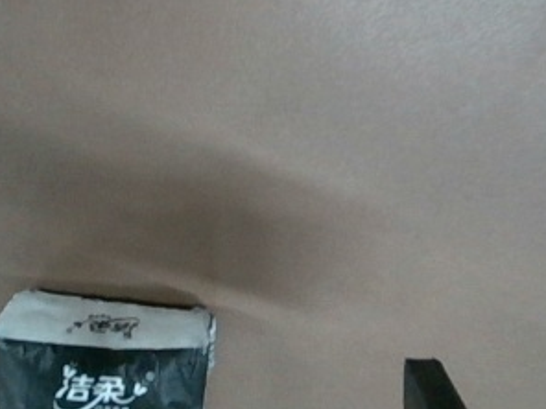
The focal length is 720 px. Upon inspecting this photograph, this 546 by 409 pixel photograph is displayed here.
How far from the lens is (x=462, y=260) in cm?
19.9

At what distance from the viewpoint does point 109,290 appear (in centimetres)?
19.4

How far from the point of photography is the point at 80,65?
0.556ft

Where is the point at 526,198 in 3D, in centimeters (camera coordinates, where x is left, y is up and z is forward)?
(-6.8, 0.2, 19.4)

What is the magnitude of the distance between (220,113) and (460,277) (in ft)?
0.265

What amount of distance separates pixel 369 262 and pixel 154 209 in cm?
6.0

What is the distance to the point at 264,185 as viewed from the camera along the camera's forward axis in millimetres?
186

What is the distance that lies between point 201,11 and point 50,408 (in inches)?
3.99

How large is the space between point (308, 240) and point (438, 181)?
0.123ft

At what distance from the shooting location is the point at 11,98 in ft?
0.562

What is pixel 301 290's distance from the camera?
0.198 metres

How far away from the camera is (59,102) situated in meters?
0.173

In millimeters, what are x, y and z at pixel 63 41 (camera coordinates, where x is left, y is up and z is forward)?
(50, 39, 167)

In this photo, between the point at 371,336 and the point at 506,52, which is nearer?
the point at 506,52

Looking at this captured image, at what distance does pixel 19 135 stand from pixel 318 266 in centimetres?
8.5

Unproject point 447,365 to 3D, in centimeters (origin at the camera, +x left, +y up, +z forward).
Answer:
(-4.9, -4.5, 21.2)

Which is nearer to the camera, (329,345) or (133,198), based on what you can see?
(133,198)

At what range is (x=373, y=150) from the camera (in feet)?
0.607

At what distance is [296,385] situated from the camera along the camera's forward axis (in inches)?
8.26

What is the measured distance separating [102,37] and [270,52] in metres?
0.041

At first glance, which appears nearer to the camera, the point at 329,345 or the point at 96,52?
the point at 96,52
